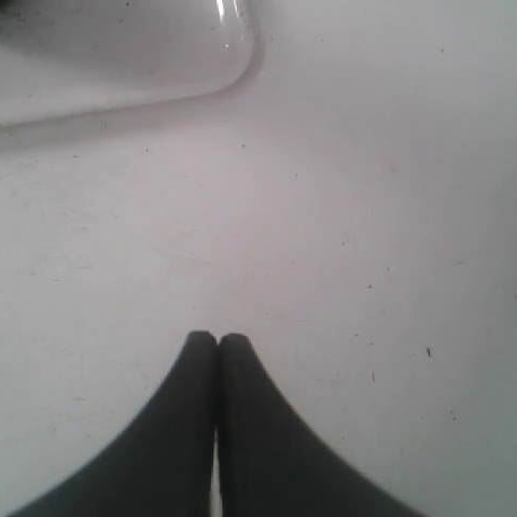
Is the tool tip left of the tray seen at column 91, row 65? No.
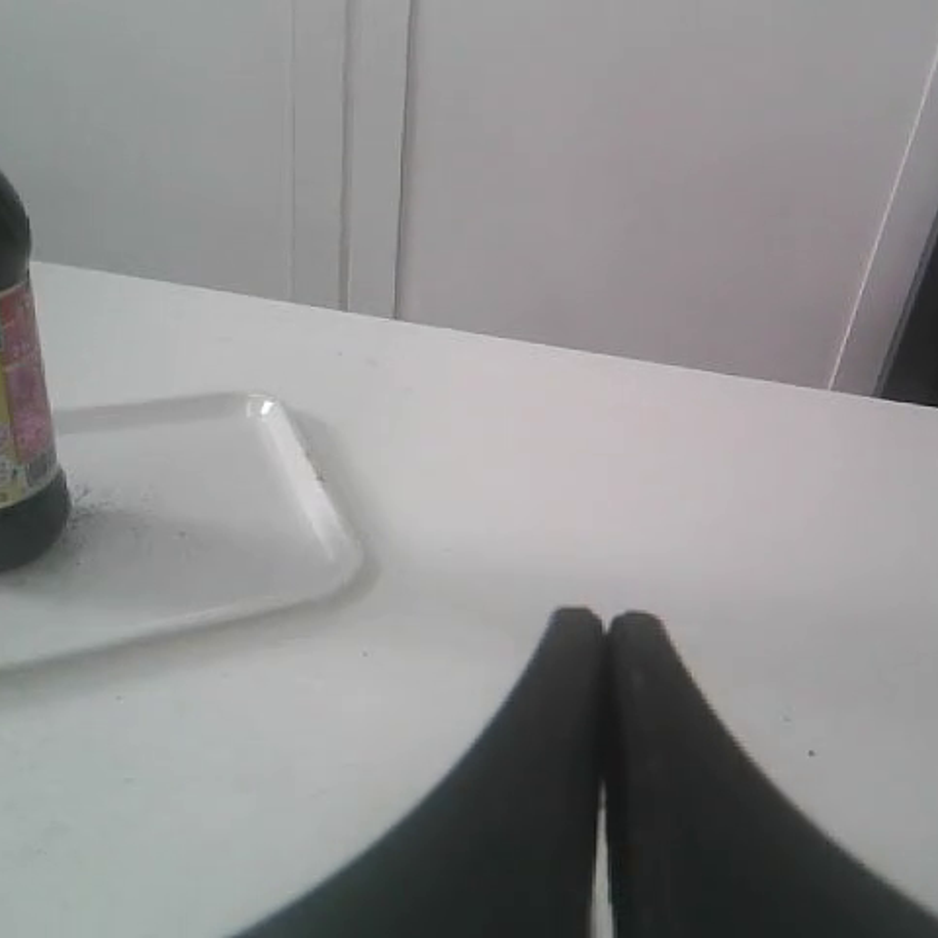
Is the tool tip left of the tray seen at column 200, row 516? No.
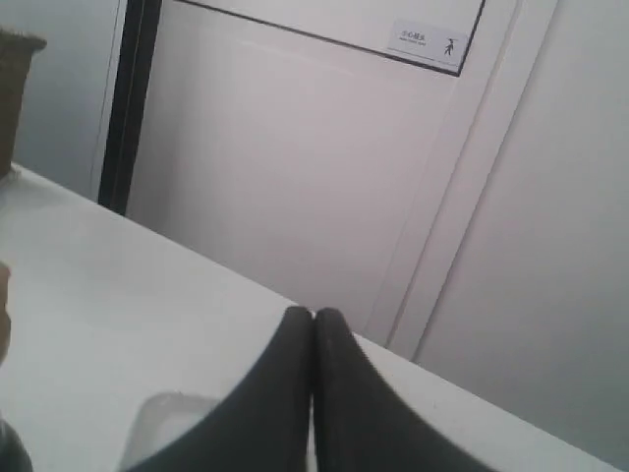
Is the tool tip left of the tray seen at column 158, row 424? No.
